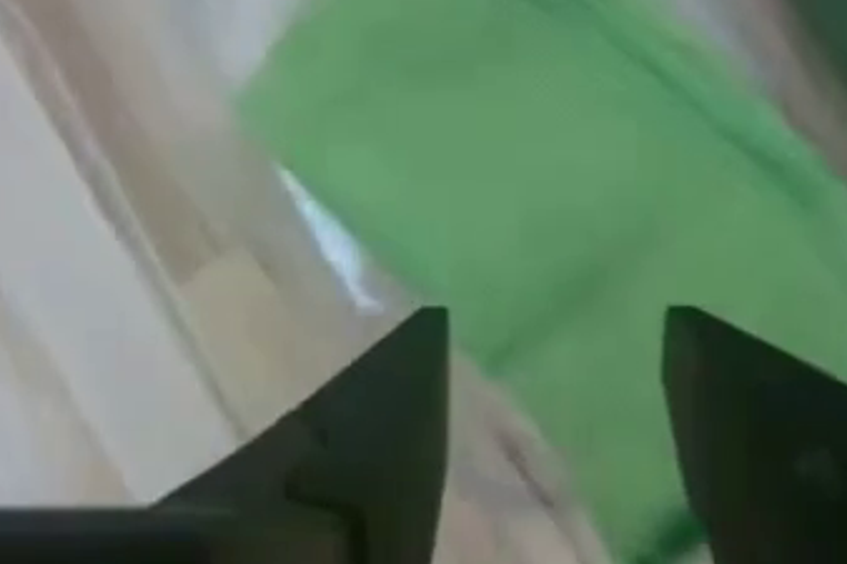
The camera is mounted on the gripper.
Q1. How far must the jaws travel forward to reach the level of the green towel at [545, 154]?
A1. 14.3 centimetres in the pointing direction.

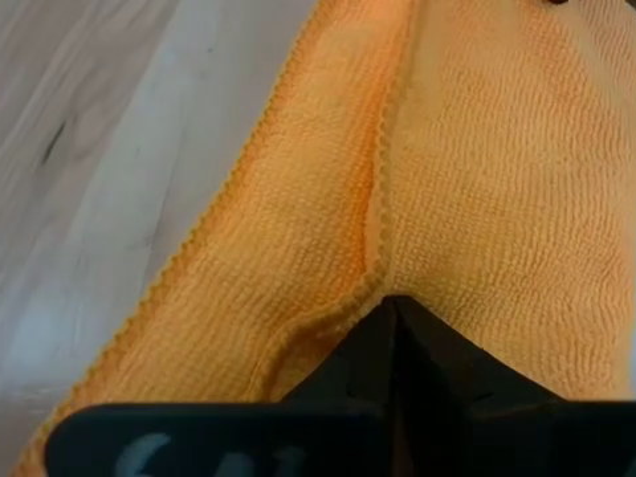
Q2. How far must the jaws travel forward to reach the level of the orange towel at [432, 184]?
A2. 1.5 centimetres in the pointing direction.

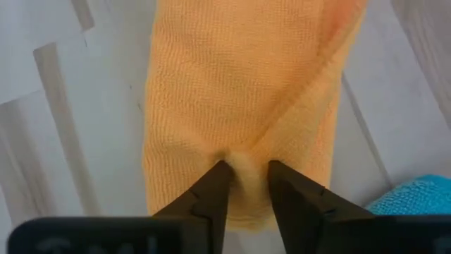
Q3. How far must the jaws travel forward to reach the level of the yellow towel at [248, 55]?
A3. 3.4 centimetres in the pointing direction.

